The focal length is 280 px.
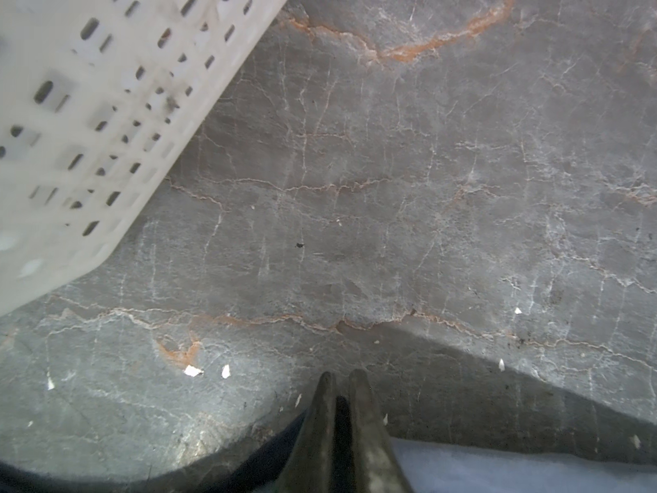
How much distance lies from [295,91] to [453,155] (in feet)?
0.263

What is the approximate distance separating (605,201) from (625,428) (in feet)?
0.325

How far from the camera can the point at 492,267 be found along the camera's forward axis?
0.409 feet

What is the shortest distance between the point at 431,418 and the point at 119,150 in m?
0.156

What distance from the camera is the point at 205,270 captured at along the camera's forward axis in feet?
0.414

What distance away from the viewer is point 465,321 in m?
0.124

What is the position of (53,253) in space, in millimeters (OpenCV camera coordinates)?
(-89, 2, 95)

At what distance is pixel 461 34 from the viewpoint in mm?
128

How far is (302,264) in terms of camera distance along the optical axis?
12.6 centimetres

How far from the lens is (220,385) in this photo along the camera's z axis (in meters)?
0.125

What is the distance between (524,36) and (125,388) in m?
0.240

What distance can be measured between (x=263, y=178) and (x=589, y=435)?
18.6 centimetres

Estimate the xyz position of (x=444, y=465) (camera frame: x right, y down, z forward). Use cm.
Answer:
(5.0, 8.8, 11.8)

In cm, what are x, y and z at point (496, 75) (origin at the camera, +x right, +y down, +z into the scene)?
(8.2, -7.8, 12.7)

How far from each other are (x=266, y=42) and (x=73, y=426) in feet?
0.588

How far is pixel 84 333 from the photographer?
12.6 centimetres

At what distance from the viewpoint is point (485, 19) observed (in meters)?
0.128

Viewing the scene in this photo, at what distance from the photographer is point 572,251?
124mm
